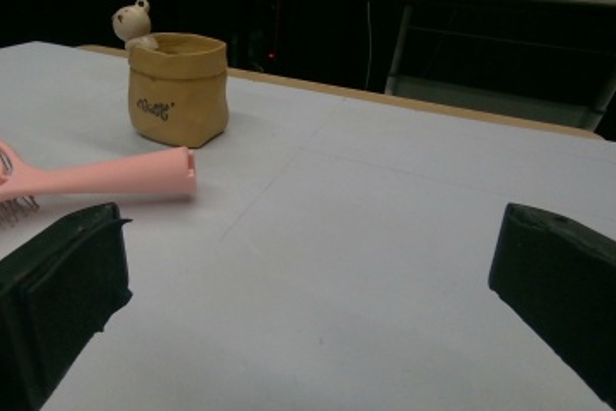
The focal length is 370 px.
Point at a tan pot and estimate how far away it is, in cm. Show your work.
Pixel: (175, 91)
Endpoints: (128, 92), (224, 89)
Size in pixels = sqrt((224 - 128)**2 + (92 - 89)**2) = 96 px
Actual size ~ 7.8 cm
Depth = focal length * actual size / size in pixels = 370 * 7.8 / 96 = 30.1 cm
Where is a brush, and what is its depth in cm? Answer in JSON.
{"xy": [43, 175], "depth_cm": 21.8}
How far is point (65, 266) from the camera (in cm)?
6.5
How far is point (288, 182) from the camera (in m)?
0.274
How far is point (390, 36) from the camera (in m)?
1.553
